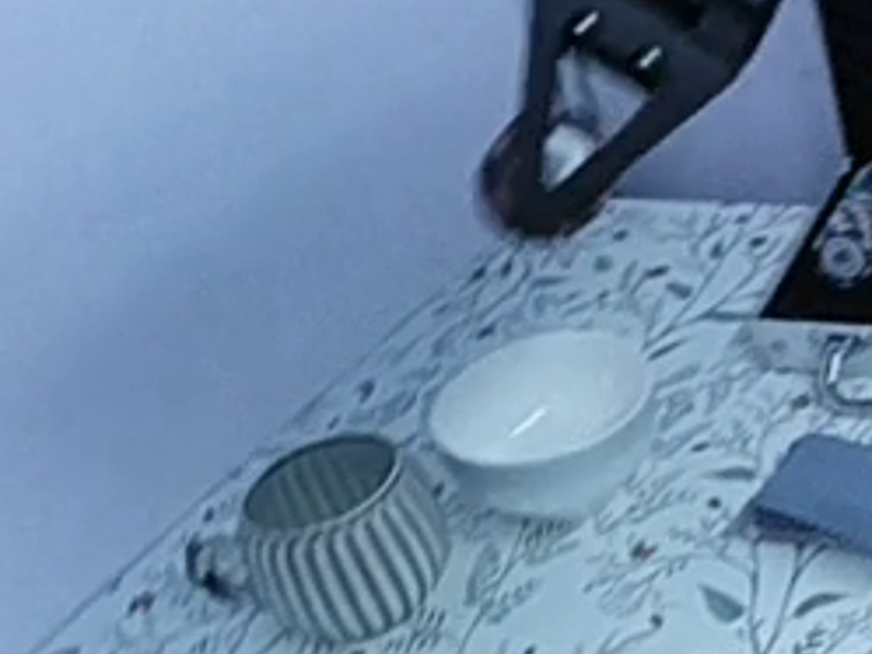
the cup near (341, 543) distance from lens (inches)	22
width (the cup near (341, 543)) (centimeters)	10
